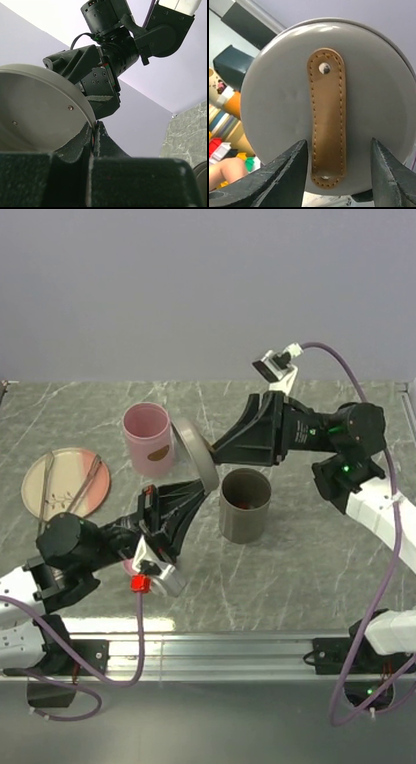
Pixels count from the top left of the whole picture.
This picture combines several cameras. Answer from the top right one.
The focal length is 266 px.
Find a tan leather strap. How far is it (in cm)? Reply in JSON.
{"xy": [327, 117], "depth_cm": 13.9}
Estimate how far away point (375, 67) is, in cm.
13.3
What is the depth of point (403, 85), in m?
0.136
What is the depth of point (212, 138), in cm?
225.0
